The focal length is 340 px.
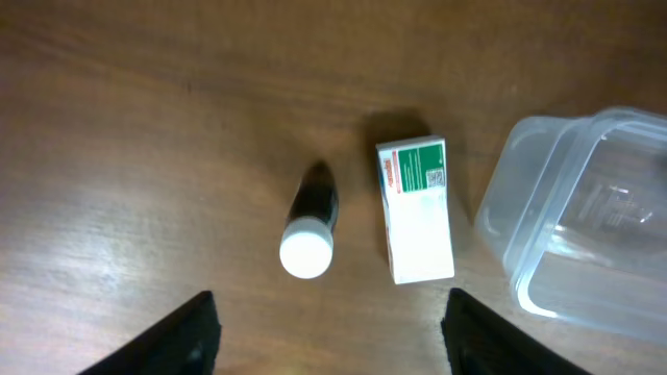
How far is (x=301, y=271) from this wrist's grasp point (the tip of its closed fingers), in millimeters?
100

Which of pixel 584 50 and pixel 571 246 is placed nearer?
pixel 584 50

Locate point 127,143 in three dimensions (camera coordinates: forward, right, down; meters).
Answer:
(0.280, -0.173, -0.038)

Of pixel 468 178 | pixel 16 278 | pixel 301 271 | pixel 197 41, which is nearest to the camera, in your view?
pixel 301 271

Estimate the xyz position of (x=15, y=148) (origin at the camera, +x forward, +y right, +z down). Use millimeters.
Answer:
(281, -268, -34)

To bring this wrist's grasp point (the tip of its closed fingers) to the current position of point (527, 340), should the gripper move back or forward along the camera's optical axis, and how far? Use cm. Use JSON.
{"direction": "back", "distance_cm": 2.9}

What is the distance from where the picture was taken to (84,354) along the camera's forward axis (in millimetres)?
341

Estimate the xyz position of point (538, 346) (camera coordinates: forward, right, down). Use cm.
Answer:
(6.3, 3.8, 3.0)

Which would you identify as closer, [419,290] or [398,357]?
[419,290]

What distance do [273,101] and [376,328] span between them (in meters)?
0.237

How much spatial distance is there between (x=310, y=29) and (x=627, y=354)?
0.445 metres

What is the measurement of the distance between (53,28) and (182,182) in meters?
0.148

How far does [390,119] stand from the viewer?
277 millimetres

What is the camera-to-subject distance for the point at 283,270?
12.42 inches

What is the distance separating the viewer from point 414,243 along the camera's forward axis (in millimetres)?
279

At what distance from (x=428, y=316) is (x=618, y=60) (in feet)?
0.890

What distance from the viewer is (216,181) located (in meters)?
0.290

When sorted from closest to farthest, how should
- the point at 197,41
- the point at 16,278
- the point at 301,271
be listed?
the point at 301,271
the point at 197,41
the point at 16,278

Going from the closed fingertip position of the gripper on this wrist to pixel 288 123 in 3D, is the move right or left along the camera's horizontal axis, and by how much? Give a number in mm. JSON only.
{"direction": "left", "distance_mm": 38}

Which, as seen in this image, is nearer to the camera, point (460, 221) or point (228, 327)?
point (460, 221)

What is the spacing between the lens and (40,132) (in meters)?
0.277

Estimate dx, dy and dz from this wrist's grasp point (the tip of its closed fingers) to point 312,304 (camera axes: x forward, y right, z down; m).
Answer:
(0.232, -0.022, 0.079)

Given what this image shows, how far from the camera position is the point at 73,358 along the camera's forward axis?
13.48 inches

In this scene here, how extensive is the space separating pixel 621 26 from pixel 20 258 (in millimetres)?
548

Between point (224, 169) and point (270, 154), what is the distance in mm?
42

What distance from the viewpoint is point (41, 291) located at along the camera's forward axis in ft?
1.048

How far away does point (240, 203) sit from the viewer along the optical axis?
296mm
